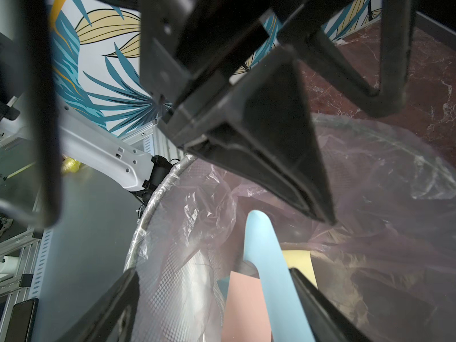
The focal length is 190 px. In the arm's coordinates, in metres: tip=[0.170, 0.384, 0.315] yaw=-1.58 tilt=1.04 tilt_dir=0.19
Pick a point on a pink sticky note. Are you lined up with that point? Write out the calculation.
Pink sticky note: at (246, 324)
Spot straight below the gripper: (254, 287)
Gap right in the image ≈ -0.011 m
Gap up in the image ≈ -0.032 m
Image right, in the arm's axes = (cos(yaw), sin(yaw)) = (cos(-1.58), sin(-1.58)) = (-0.009, -1.000)
Image up, in the arm's axes = (-sin(yaw), cos(yaw)) = (1.000, -0.009)
Move = gap right · image right + gap up · image up = -0.011 · (-0.009, -1.000) + (-0.032) · (1.000, -0.009) = (-0.032, 0.011) m
Target = tip + move = (0.170, 0.384) + (-0.032, 0.011) = (0.138, 0.395) m
Length of the move = √((-0.032)² + 0.011²) = 0.034 m
Lined up (within 0.02 m)? 0.034 ≥ 0.02, so no
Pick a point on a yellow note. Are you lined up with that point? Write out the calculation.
Yellow note: at (297, 258)
Spot straight below the gripper: (254, 287)
Gap right in the image ≈ 0.057 m
Gap up in the image ≈ 0.035 m
Image right, in the arm's axes = (cos(yaw), sin(yaw)) = (cos(-1.58), sin(-1.58)) = (-0.009, -1.000)
Image up, in the arm's axes = (-sin(yaw), cos(yaw)) = (1.000, -0.009)
Move = gap right · image right + gap up · image up = 0.057 · (-0.009, -1.000) + 0.035 · (1.000, -0.009) = (0.034, -0.057) m
Target = tip + move = (0.170, 0.384) + (0.034, -0.057) = (0.204, 0.327) m
Length of the move = √(0.034² + (-0.057)²) = 0.066 m
Lined up (within 0.02 m)? 0.066 ≥ 0.02, so no
